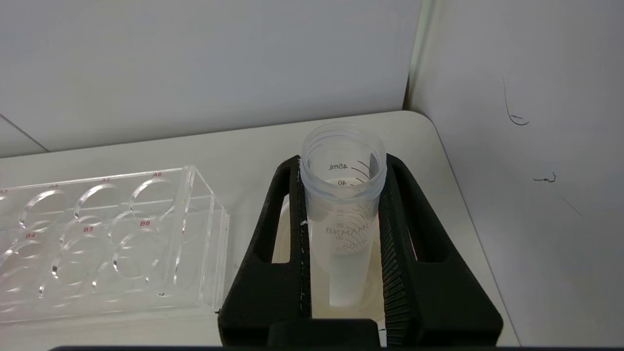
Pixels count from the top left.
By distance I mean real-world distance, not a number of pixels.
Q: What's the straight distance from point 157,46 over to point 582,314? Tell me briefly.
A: Estimated: 32.8 cm.
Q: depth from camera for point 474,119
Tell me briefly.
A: Roughly 22.3 cm from the viewpoint.
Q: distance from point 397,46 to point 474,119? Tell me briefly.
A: Roughly 10.5 cm in a straight line.
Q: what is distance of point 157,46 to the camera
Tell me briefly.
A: Close to 26.1 cm.
